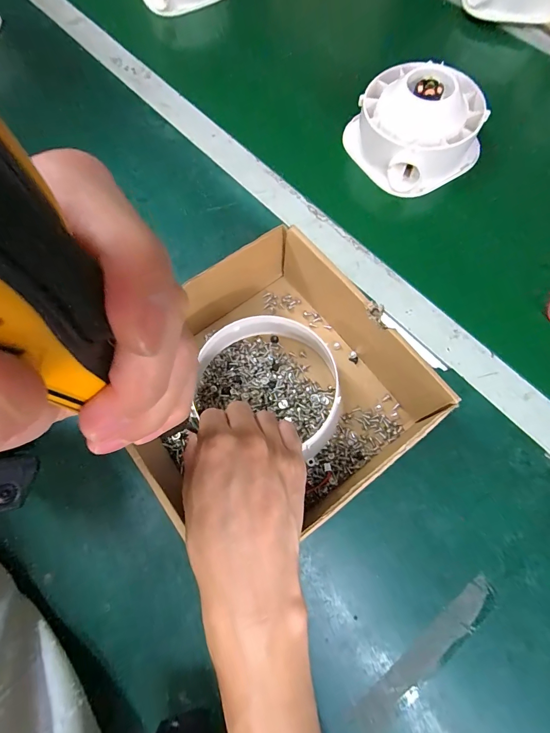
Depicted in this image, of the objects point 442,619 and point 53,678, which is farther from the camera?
point 442,619

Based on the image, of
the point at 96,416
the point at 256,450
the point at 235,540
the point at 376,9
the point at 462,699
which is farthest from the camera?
the point at 376,9

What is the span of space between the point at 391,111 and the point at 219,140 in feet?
0.647

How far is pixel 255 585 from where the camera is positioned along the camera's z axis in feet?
0.579

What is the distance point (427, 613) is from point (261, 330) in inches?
10.17

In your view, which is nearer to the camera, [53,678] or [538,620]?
[53,678]

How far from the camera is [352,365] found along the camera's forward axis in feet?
1.062

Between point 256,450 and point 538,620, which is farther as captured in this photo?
point 538,620

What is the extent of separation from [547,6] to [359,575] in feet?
2.358

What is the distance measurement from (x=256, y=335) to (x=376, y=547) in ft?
0.680

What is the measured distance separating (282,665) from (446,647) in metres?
0.157

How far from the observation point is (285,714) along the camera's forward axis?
0.171 m

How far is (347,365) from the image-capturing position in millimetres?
323

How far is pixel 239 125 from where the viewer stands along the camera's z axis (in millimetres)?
765

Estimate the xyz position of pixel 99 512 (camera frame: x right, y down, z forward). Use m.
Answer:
(-0.147, 0.123, 0.293)

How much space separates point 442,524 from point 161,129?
0.517 metres

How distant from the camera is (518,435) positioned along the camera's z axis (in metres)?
0.302

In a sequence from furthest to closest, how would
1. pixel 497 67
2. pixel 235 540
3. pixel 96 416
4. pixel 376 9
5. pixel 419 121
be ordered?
pixel 376 9, pixel 497 67, pixel 419 121, pixel 235 540, pixel 96 416

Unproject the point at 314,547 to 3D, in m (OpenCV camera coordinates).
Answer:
(0.032, 0.146, 0.282)

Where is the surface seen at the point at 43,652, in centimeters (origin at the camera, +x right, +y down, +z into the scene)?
(-15.6, 19.3, 23.5)

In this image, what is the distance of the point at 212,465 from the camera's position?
198 millimetres

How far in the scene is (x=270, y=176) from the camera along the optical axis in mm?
400

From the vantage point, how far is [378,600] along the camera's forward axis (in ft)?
0.884
